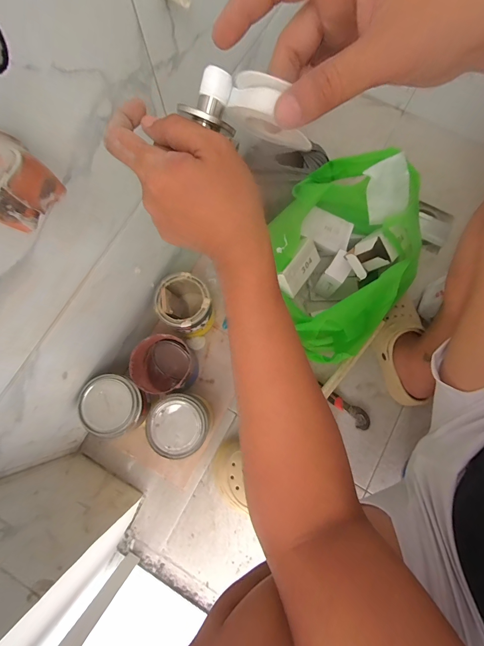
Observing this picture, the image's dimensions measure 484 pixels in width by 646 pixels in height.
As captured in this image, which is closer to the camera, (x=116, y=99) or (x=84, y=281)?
(x=116, y=99)

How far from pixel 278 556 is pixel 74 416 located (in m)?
0.448

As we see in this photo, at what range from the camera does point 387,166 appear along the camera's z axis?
1.688ft

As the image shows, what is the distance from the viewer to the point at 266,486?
0.775ft

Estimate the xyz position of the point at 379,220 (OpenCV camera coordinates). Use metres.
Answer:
(0.255, -0.190, 0.552)

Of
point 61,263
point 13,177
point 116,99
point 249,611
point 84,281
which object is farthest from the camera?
point 84,281

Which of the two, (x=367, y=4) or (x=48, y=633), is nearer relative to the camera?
(x=367, y=4)

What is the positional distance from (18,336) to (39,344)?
4.1 centimetres

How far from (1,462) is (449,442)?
590 mm

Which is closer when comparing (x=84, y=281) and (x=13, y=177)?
(x=13, y=177)

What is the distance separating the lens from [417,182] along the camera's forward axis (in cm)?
54.0

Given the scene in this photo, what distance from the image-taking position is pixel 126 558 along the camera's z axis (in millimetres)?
553

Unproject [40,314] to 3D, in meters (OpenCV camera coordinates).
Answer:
(-0.240, -0.010, 0.353)

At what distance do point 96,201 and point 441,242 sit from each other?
76.2 centimetres

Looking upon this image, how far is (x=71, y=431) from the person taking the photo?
547mm

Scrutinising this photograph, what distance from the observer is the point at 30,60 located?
0.220 m

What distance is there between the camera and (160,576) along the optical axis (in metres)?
0.562

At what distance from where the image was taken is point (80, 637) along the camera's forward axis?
38.0 cm

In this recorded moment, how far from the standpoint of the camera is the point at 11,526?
0.361 metres

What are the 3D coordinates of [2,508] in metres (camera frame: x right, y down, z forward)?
(-0.306, 0.236, 0.378)

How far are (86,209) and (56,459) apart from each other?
18.19 inches

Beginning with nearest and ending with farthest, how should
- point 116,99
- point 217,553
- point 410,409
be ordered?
point 116,99 < point 217,553 < point 410,409

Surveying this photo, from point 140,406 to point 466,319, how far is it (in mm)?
500
